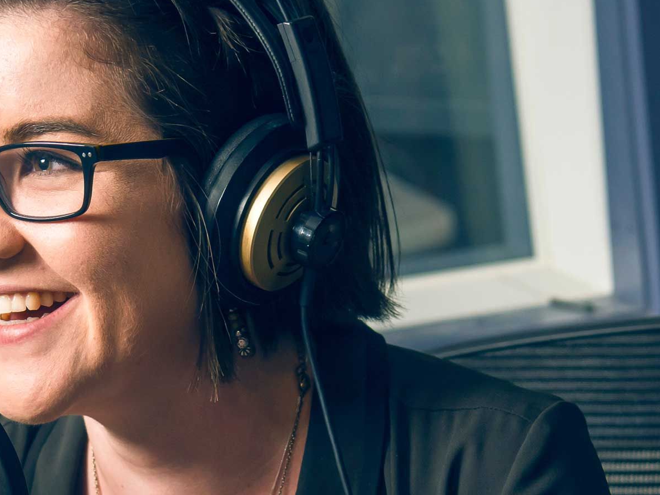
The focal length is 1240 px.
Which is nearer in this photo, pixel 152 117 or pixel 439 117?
pixel 152 117

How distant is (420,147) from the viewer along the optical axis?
192cm

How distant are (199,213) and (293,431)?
213mm

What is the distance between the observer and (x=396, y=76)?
6.31 feet

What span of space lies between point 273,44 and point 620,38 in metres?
0.85

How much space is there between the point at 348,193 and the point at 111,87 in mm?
229

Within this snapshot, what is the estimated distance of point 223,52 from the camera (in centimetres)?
91

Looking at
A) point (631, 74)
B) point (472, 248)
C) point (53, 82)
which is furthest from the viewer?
point (472, 248)

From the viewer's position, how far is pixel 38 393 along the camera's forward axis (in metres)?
0.83

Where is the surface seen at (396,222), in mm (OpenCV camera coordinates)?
(57, -21, 1102)

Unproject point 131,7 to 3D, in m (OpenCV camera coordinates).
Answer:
(-0.14, -0.17, 0.88)

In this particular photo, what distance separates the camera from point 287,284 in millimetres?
888

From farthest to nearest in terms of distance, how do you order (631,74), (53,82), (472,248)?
(472,248), (631,74), (53,82)

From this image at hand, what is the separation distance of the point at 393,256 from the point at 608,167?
2.14 feet

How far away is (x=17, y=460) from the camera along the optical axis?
0.70m

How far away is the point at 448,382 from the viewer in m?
0.98

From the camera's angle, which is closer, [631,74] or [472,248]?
[631,74]

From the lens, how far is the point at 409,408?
965 millimetres

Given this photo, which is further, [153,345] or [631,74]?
[631,74]

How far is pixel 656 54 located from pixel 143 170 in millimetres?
876

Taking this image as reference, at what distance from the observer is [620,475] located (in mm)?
990

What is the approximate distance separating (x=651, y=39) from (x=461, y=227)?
44cm

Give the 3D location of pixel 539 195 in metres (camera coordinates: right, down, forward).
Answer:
(0.29, -0.07, 1.81)
